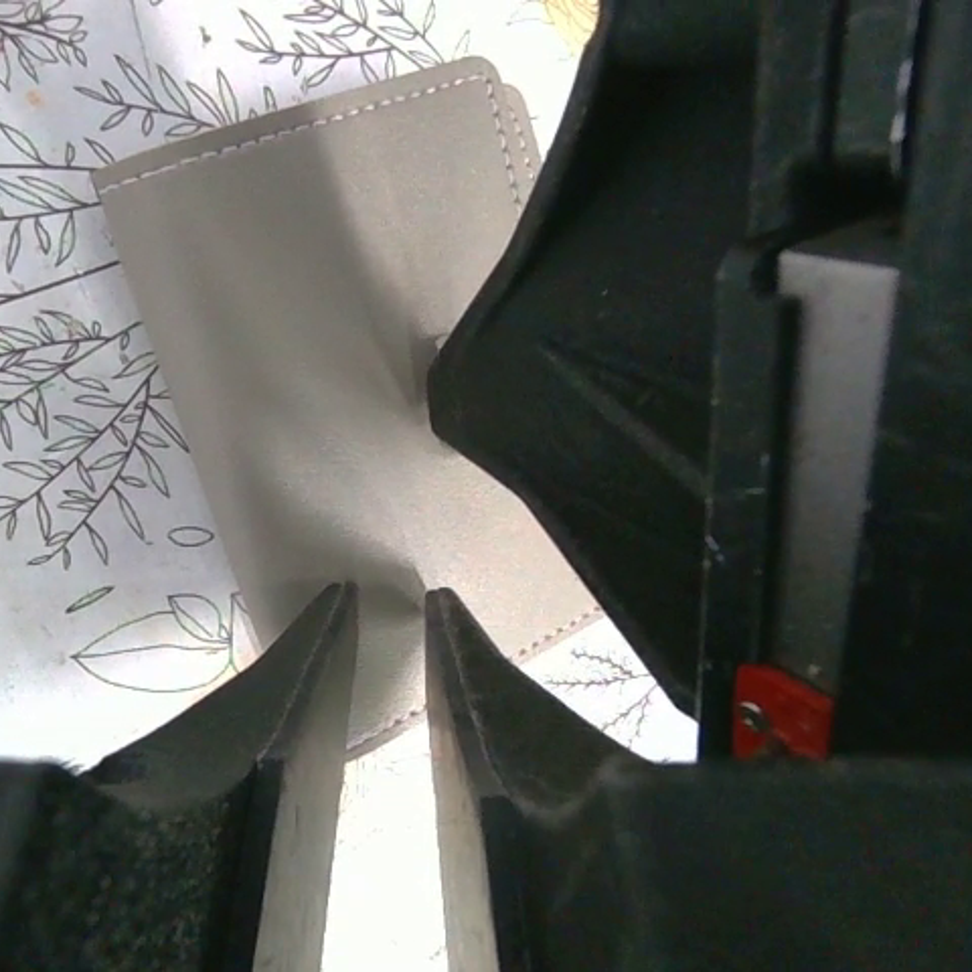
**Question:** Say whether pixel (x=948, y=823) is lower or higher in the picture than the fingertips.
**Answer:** lower

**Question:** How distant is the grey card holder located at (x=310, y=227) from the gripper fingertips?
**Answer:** 0.065 meters

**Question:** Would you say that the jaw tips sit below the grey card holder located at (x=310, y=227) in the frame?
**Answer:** yes

